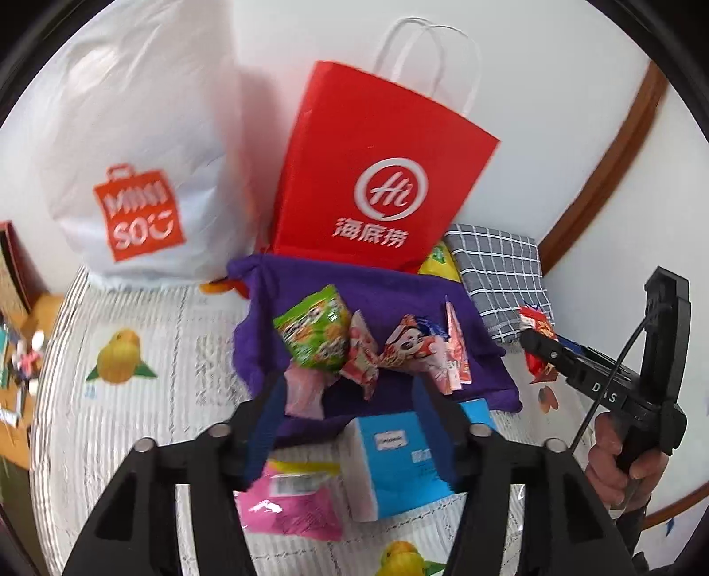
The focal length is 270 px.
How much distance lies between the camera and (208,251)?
25.2cm

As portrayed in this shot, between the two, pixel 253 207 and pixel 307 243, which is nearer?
pixel 253 207

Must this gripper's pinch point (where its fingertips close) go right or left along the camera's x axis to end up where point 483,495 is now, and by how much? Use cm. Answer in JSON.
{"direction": "right", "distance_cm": 3.3}

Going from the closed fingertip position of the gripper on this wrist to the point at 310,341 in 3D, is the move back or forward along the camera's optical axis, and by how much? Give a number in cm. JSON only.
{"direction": "forward", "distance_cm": 10.2}

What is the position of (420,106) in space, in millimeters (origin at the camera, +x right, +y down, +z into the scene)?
(69, -198, 207)

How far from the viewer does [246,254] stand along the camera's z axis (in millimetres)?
307

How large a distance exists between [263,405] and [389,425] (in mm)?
146

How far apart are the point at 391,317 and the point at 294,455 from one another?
0.222m

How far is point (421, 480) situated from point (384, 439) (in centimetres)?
4.7

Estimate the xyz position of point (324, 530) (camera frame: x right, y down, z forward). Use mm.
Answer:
(-21, 185, 170)

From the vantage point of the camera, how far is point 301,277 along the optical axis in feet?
1.110

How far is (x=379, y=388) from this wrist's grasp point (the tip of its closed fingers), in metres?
0.171

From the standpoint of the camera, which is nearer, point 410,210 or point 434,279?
point 410,210

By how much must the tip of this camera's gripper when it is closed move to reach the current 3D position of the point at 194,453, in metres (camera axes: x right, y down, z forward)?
(-0.044, 0.007, -0.070)

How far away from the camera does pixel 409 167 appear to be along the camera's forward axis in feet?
0.861

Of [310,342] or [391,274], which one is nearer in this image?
[310,342]

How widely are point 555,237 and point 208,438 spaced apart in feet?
2.653

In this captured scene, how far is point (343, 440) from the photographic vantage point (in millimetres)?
218

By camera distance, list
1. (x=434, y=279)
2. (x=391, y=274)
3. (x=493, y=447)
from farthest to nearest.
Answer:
(x=434, y=279) > (x=391, y=274) > (x=493, y=447)

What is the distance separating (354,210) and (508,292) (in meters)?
0.372

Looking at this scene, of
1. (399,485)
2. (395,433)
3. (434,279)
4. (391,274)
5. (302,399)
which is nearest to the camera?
(399,485)

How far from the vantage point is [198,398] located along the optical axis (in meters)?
0.213

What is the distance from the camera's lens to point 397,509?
15.9 centimetres

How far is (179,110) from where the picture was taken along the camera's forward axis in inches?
5.02

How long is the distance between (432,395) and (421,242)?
29.8 cm

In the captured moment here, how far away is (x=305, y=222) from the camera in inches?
11.79

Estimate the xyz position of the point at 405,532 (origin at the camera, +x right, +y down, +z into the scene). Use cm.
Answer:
(5.3, 21.2, 18.8)
